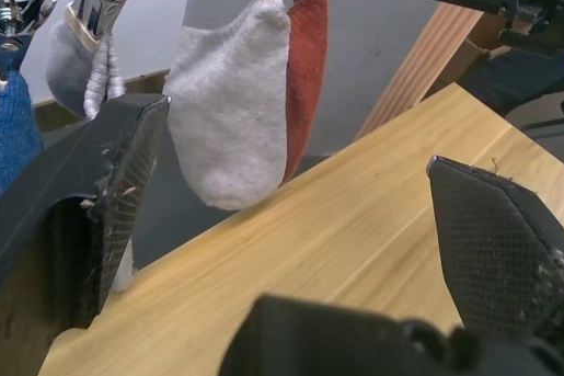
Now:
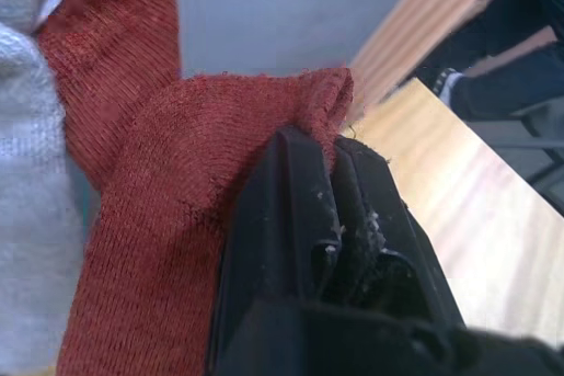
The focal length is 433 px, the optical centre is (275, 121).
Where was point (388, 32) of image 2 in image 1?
[437, 26]
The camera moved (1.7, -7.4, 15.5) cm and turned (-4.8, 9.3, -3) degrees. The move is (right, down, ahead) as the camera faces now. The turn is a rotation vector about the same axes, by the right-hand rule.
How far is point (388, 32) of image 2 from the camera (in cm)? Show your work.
In image 1: (437, 26)
Lens distortion: small
Corrected for the turn = (437, 26) rotated by (4.8, -9.3, 3) degrees = (369, -1)
Disparity in y = -1 - 32 = -33 px
Pixels from centre = -1 - 121 = -122 px
Depth = (focal length * move down - pixels from centre * move ahead) / disparity = (433 * (-7.4) - (-122) * 15.5) / (-33) = (-3204.2 - (-1891)) / (-33) = -1313.2 / (-33) = 39.8 cm
